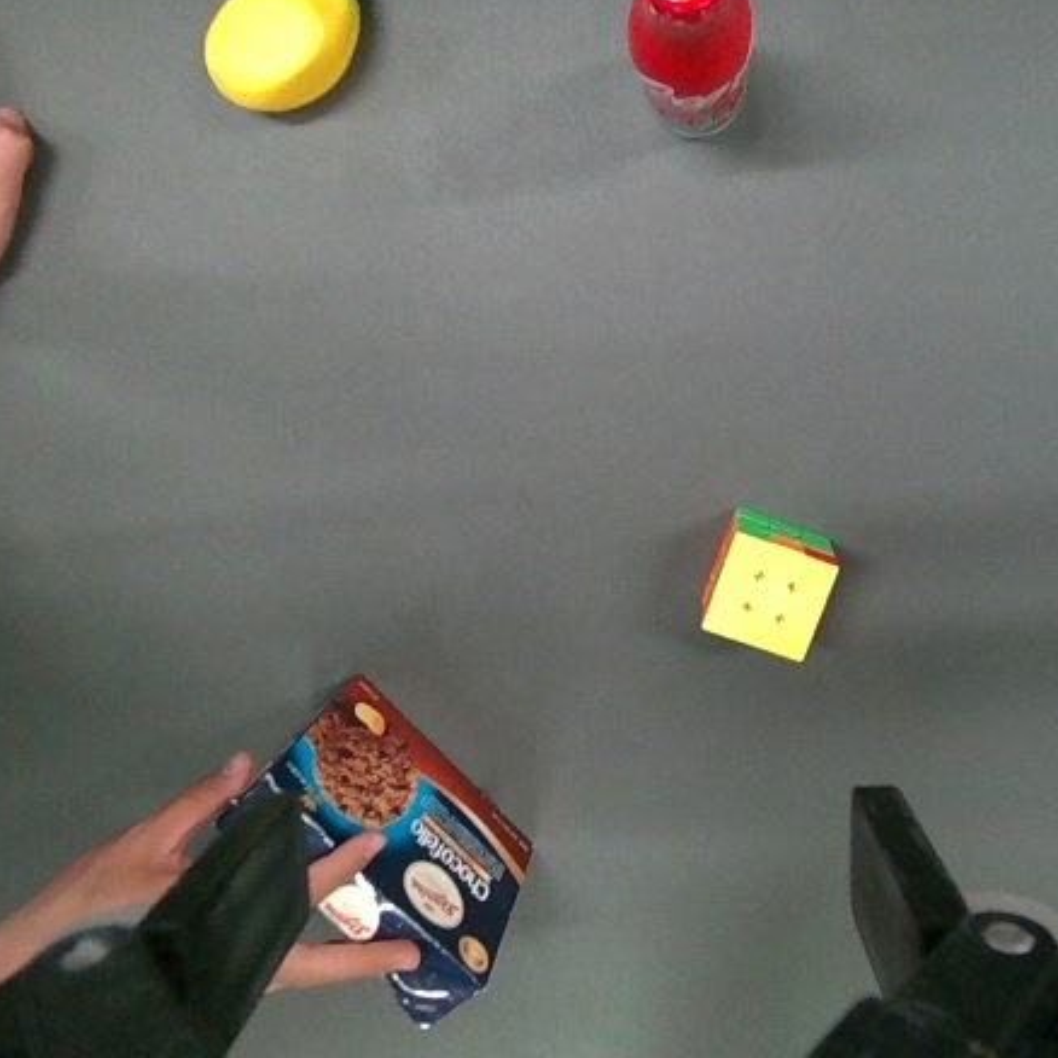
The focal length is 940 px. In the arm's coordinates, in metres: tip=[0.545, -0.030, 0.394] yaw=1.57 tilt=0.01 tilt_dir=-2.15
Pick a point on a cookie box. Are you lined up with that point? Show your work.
Cookie box: pixel (397, 868)
Going straight down, the gripper lands at: (622, 473)
Gap right in the image ≈ -0.123 m
Gap up in the image ≈ -0.204 m
Image right, in the arm's axes = (cos(yaw), sin(yaw)) = (cos(1.57), sin(1.57)) = (0.001, 1.000)
Image up, in the arm's axes = (-sin(yaw), cos(yaw)) = (-1.000, 0.001)
Move = gap right × image right + gap up × image up = -0.123 × (0.001, 1.000) + (-0.204) × (-1.000, 0.001) = (0.204, -0.123) m
Target = tip + move = (0.545, -0.030) + (0.204, -0.123) = (0.749, -0.153) m
Length of the move = √(0.204² + (-0.123)²) = 0.238 m
Lined up (within 0.02 m)? 0.238 ≥ 0.02, so no
